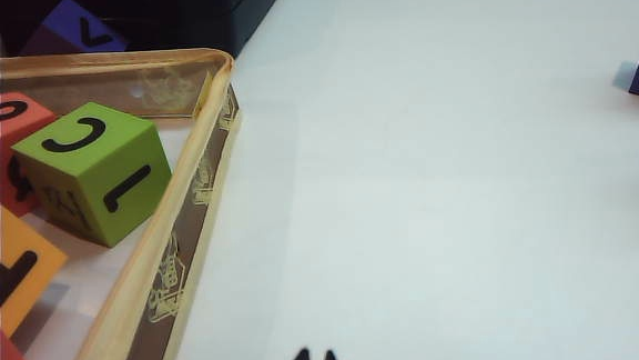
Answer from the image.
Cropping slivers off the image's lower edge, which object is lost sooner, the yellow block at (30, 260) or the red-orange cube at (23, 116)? the yellow block
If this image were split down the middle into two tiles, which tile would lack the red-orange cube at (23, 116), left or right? right
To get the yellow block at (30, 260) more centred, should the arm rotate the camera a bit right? no
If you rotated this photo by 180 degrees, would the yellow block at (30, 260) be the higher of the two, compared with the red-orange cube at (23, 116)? yes
